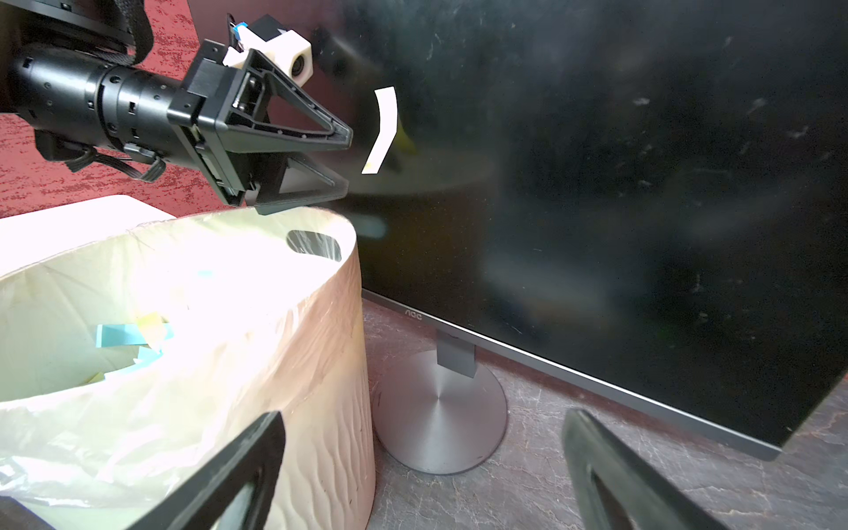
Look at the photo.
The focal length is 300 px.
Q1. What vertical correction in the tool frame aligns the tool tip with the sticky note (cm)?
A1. 6.5 centimetres up

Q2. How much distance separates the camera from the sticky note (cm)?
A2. 27.6 centimetres

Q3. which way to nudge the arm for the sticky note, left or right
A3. left

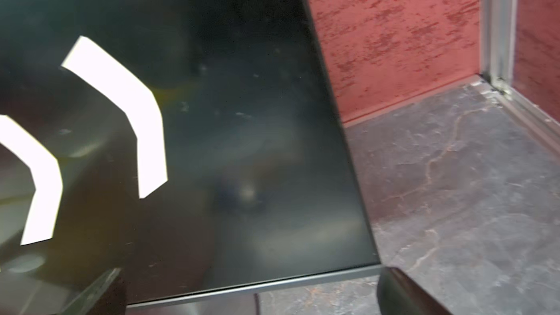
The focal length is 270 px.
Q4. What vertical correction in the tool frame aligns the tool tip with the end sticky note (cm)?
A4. 3.0 centimetres up

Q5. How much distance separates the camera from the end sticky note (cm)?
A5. 14.0 centimetres

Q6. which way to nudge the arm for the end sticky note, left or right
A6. left

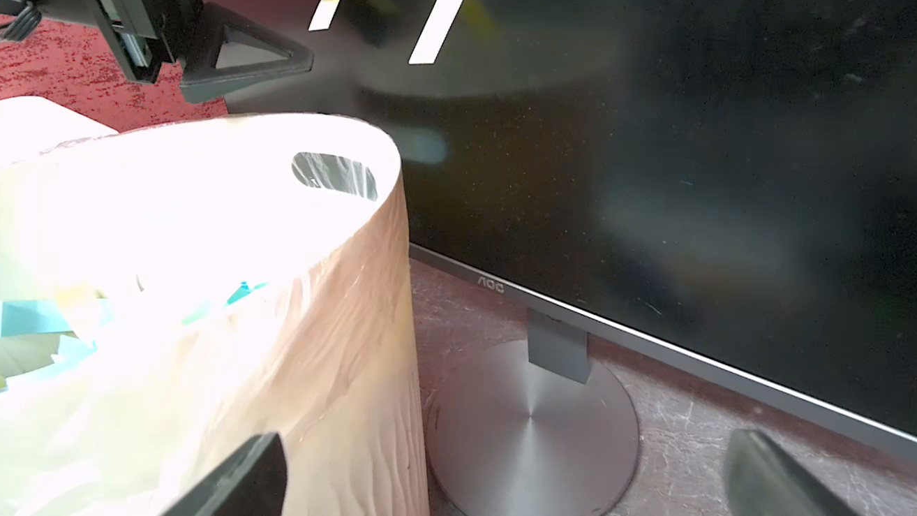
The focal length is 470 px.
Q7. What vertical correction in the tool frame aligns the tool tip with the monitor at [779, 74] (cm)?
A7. 4.0 centimetres up

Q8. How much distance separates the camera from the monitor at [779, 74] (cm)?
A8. 20.4 centimetres

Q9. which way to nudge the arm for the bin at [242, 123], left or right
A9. left

